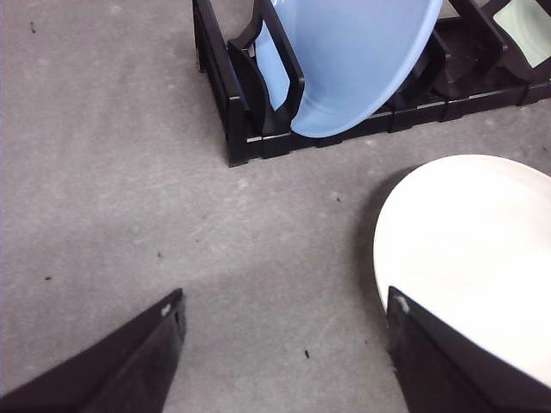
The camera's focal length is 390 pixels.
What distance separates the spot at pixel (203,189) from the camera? The spot at pixel (203,189) sits about 0.320 m away.
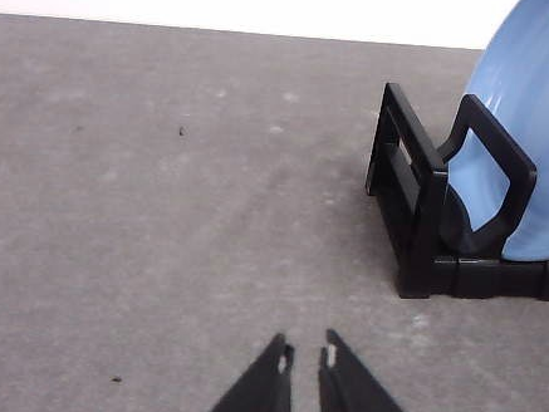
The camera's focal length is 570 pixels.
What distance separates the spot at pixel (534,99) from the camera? The spot at pixel (534,99) sits about 0.376 m away.
